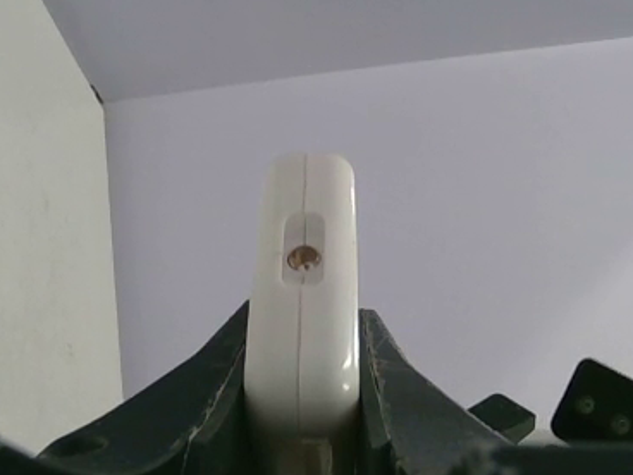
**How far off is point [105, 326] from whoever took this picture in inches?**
31.8 in

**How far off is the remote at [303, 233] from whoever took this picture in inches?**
4.3 in

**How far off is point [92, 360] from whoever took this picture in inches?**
28.8 in

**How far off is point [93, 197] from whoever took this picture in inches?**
33.4 in

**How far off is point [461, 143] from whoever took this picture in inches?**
38.6 in

